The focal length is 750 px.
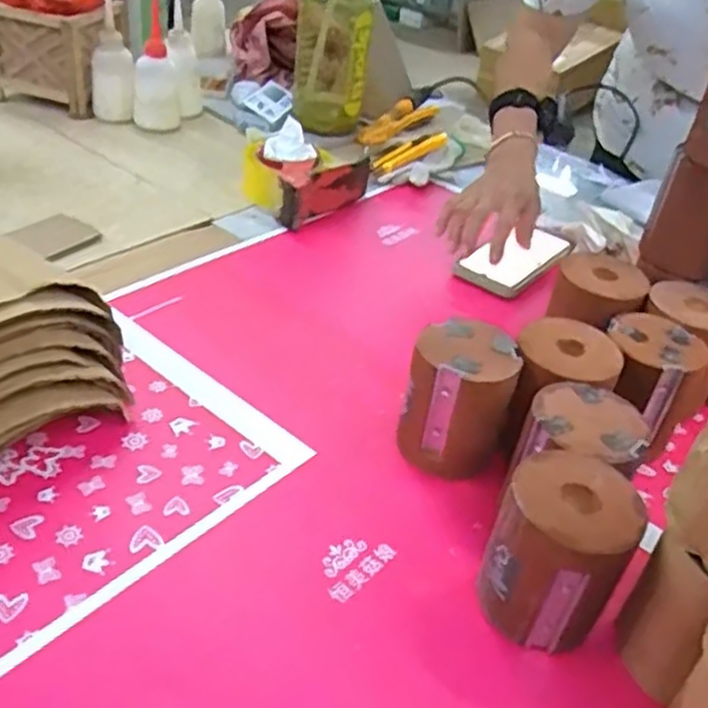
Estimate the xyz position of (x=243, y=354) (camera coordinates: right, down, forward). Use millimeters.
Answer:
(-110, 0, 748)

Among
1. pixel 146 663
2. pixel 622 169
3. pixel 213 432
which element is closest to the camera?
pixel 146 663

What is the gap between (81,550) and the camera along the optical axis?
0.483 m

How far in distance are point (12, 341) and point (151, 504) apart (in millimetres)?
144

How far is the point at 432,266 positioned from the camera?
0.831 metres

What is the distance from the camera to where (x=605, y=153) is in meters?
1.105

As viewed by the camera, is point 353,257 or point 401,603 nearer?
point 401,603

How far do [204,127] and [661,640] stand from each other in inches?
35.38

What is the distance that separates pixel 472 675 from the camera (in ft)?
1.469

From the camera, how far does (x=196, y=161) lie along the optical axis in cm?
99.9

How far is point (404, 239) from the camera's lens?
2.920 ft

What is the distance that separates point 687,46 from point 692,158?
0.313 meters

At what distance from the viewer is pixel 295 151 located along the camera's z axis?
2.979 feet

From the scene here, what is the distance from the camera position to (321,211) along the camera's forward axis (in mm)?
884

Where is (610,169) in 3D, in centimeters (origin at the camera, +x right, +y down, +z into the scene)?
(37.7, -27.2, 109.8)

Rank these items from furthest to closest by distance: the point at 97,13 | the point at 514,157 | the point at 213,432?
the point at 97,13 > the point at 514,157 > the point at 213,432

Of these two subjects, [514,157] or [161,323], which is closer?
[161,323]

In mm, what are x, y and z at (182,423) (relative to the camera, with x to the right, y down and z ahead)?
(-135, 55, 588)

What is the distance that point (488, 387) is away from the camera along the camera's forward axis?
531 millimetres

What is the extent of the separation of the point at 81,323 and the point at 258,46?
0.774 m

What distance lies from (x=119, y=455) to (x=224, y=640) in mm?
174

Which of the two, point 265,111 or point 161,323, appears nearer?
point 161,323
